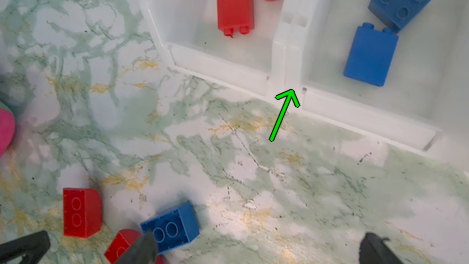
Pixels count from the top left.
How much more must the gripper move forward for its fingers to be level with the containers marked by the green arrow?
about 12.5 cm
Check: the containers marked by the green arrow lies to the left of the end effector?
no
